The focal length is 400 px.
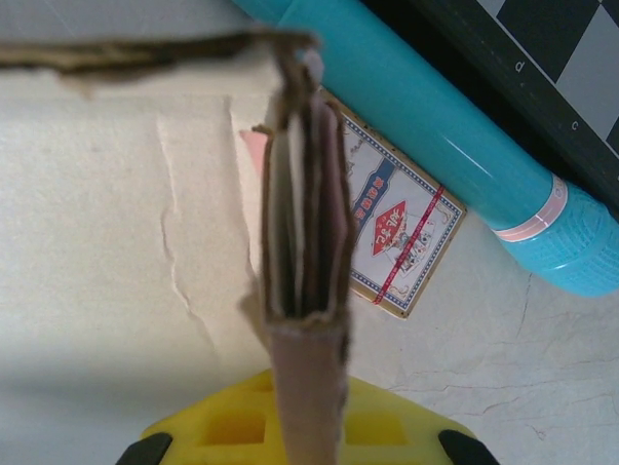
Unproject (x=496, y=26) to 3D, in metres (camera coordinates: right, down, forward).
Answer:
(0.069, -0.076, 0.151)

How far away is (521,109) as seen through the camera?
16.0 cm

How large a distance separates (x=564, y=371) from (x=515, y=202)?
0.473 ft

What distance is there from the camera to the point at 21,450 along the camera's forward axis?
0.469 ft

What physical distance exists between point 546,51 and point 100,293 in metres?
0.20

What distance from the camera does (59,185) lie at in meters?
0.14

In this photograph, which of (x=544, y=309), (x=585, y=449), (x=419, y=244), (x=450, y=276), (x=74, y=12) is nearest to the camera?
(x=74, y=12)

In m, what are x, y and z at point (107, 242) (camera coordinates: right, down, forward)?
(-0.075, 0.004, 0.146)

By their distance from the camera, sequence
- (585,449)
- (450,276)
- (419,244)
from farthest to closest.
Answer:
(585,449) → (450,276) → (419,244)

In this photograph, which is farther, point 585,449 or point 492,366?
point 585,449

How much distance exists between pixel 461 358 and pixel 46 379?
195mm

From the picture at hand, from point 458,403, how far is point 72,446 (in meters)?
0.19

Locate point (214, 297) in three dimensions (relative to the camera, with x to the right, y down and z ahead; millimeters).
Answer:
(-39, 26, 163)

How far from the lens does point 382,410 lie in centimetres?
7.1

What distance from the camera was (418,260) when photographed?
0.580 ft

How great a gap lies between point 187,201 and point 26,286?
0.06 meters

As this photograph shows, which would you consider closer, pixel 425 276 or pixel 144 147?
pixel 144 147

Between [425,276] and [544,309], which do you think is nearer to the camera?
[425,276]

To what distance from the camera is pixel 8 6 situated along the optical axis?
127mm

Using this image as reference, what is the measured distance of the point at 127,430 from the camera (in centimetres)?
15.7

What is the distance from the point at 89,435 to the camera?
0.497 ft

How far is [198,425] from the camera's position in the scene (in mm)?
65

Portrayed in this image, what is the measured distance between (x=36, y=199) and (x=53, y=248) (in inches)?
0.71
